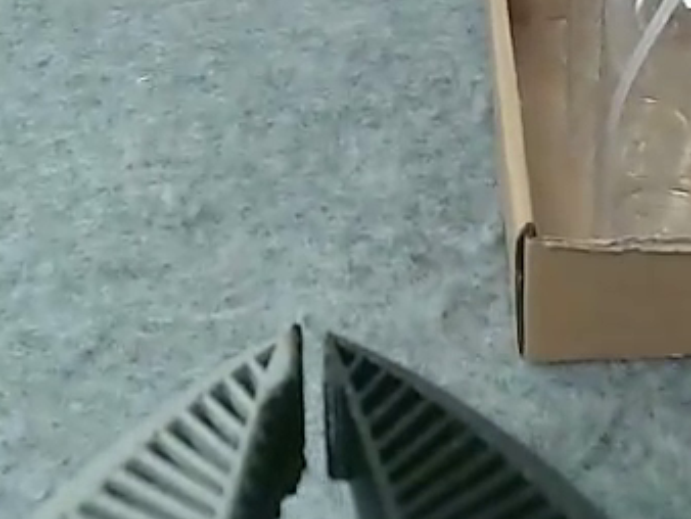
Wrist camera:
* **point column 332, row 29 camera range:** 15 in
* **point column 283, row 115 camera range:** 13 in
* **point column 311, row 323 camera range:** 11 in
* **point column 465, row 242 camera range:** 11 in
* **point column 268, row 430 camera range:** 4 in
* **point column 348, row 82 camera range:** 14 in
